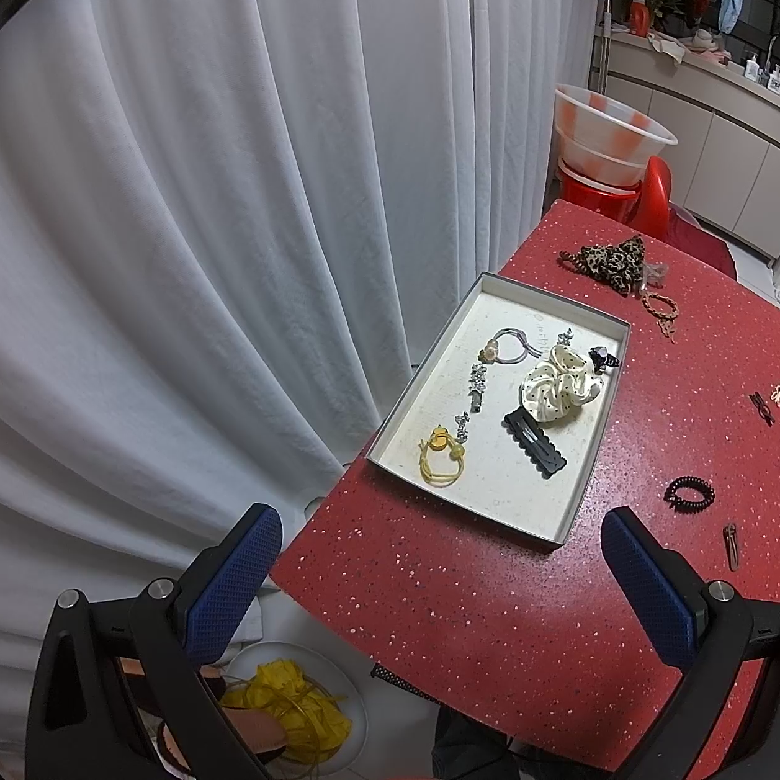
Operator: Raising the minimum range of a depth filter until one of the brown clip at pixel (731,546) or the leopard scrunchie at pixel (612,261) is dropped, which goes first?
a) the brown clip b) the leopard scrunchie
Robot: a
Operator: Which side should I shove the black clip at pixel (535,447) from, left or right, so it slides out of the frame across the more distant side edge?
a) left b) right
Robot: b
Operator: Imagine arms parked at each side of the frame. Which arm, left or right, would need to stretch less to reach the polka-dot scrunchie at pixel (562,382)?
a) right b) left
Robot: a
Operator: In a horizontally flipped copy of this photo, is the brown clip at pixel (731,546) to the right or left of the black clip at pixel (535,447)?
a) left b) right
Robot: a
